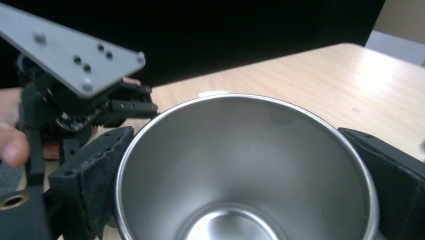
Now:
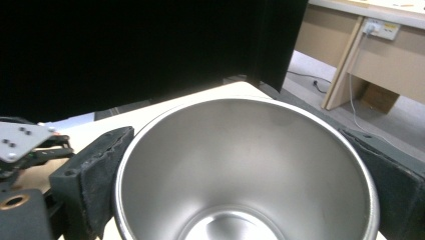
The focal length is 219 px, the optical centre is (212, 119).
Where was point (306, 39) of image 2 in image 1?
[387, 14]
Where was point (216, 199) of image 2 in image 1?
moved
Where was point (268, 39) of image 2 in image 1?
[345, 11]
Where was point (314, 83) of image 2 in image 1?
hidden
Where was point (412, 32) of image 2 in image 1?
out of view
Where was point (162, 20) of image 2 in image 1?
out of view
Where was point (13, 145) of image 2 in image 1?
[87, 71]
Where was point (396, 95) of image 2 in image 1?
out of view
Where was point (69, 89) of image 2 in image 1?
hidden
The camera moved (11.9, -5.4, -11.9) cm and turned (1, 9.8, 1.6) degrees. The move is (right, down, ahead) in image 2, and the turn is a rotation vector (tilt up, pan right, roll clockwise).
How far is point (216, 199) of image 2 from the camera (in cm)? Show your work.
In image 1: it moved, so can't triangulate
Depth ≈ 11.4 cm
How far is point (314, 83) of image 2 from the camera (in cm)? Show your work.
In image 1: hidden, so can't triangulate
Depth ≈ 206.3 cm
